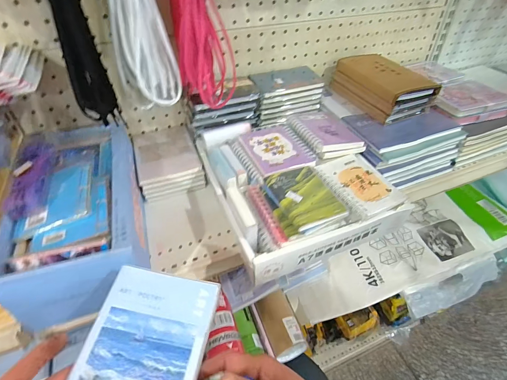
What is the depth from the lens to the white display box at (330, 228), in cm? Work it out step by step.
Edge pixels: (248, 271), (413, 205)
Physical size across the line of sight ≈ 28.6 cm
Size in the image = √((413 - 248)² + (271 - 205)²) = 178 px
Focal length ≈ 300 px
Distance from the camera = focal length · physical size / size in the image = 300 · 28.6 / 178 = 48.2 cm
